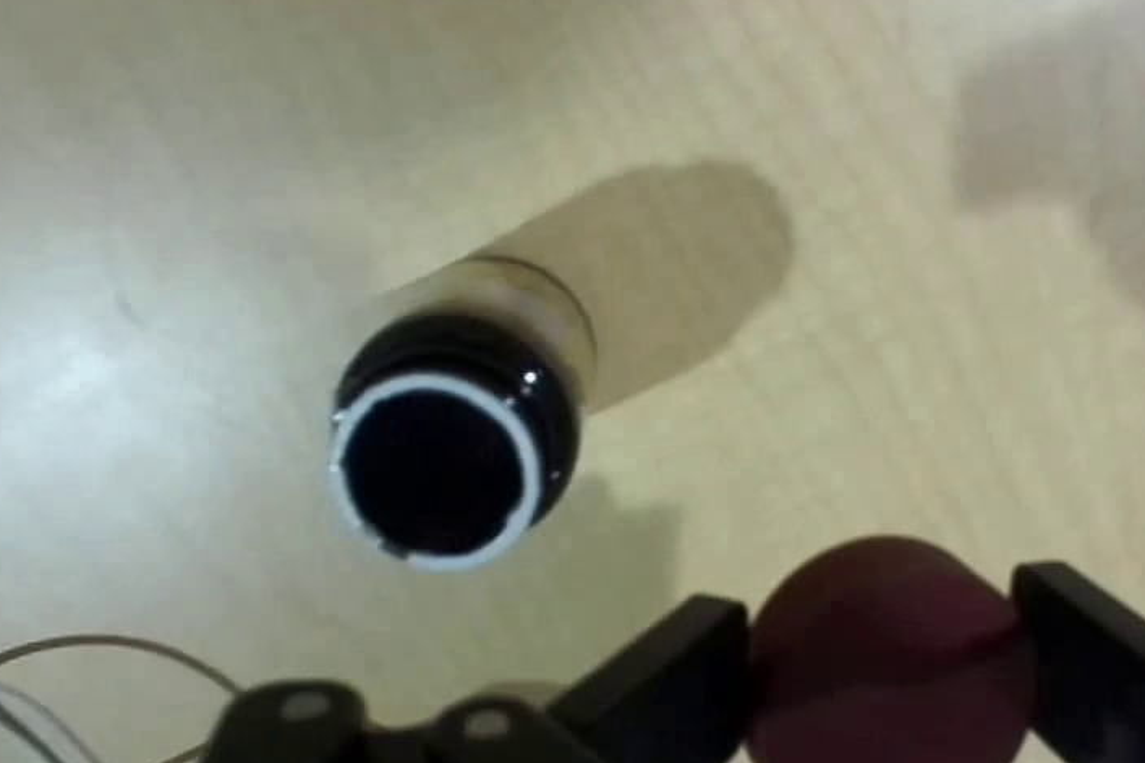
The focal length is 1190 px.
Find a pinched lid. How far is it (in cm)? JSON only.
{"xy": [888, 737], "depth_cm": 15.9}
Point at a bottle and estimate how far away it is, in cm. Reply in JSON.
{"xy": [501, 357], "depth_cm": 21.3}
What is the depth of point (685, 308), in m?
0.281
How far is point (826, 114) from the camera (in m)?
0.264
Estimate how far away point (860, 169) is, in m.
0.269
